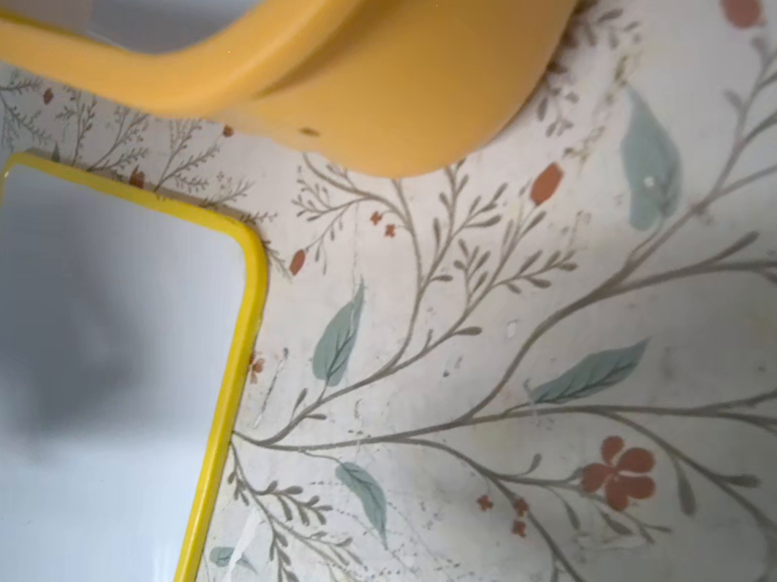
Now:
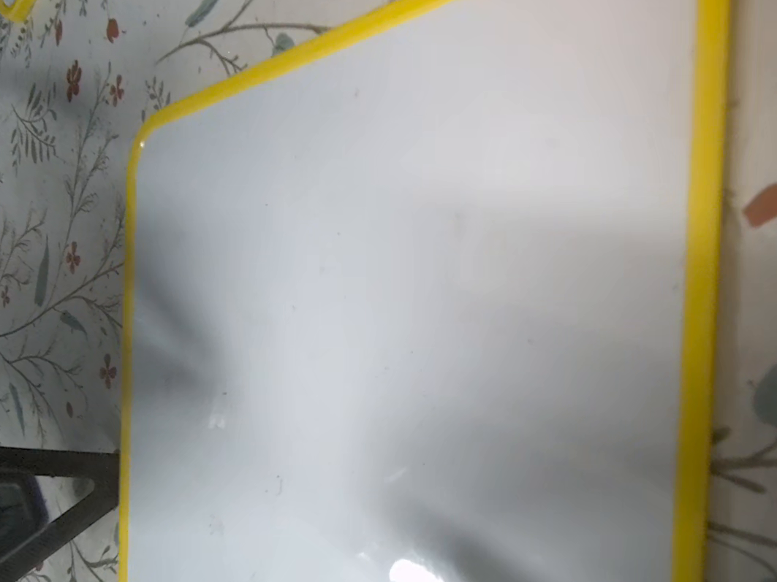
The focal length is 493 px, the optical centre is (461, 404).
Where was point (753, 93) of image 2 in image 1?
[281, 207]
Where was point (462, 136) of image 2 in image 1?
[165, 263]
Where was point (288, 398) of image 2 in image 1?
[98, 465]
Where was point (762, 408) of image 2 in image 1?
[316, 371]
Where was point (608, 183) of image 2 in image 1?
[233, 270]
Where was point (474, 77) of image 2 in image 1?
[165, 228]
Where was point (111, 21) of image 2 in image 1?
out of view
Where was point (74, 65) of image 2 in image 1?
out of view
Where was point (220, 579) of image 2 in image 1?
out of view
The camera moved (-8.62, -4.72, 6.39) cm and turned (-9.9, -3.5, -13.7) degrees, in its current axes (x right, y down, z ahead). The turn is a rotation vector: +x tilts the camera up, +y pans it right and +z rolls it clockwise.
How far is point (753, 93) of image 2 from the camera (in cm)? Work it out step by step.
Match in image 1: (281, 207)
Lens distortion: small, but non-square pixels can throw off triangulation
Estimated depth ≈ 9.2 cm
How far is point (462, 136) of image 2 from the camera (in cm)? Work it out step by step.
Match in image 1: (165, 263)
Lens distortion: small, but non-square pixels can throw off triangulation
Estimated depth ≈ 12.4 cm
